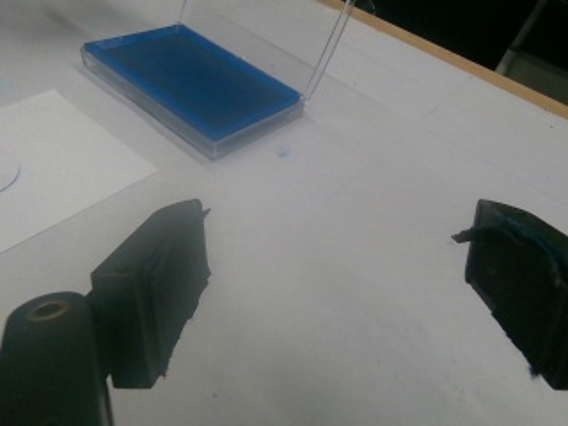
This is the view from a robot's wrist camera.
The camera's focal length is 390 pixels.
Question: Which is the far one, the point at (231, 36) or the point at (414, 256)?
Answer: the point at (231, 36)

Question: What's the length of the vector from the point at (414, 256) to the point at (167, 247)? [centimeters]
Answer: ~16.3 cm

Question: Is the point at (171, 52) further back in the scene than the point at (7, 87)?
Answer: yes

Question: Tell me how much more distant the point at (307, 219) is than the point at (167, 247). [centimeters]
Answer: ~14.0 cm

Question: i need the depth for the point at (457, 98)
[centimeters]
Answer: ~35.2 cm

